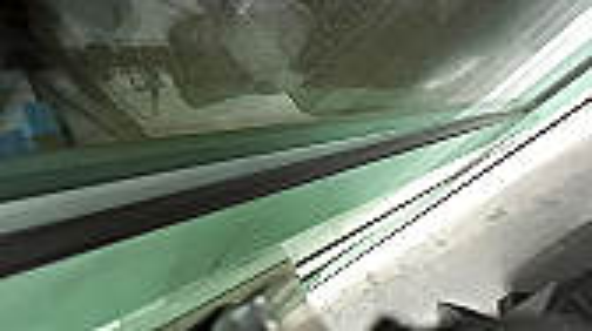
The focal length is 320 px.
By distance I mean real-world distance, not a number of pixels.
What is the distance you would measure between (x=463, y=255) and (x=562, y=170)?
372 millimetres

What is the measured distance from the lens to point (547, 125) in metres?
0.798

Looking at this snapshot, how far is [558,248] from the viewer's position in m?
0.841

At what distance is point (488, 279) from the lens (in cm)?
97.7

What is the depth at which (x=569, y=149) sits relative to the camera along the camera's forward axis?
0.796 meters

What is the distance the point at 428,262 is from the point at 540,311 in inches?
17.72

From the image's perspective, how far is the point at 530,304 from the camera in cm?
73.5

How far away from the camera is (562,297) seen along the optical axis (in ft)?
2.171

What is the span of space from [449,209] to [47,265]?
42.42 inches

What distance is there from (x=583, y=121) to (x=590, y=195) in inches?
7.25

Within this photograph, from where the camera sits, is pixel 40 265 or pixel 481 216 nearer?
pixel 40 265

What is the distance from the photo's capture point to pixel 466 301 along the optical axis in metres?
1.019

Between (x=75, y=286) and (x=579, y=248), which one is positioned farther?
(x=579, y=248)

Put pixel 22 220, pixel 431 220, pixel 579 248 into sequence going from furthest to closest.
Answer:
pixel 431 220, pixel 579 248, pixel 22 220

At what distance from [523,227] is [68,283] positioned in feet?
3.463

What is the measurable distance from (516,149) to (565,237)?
256 millimetres

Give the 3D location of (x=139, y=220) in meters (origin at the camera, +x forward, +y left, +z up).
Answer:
(0.155, 0.076, -0.027)

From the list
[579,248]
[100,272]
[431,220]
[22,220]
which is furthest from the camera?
[431,220]

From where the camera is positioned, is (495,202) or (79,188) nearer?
(79,188)

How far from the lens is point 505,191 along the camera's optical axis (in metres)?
0.905

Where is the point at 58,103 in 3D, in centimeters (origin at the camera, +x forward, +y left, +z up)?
(14.3, 10.7, 2.8)

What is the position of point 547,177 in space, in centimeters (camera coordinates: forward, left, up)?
(83.4, -66.3, -3.3)

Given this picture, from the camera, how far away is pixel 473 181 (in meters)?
0.958
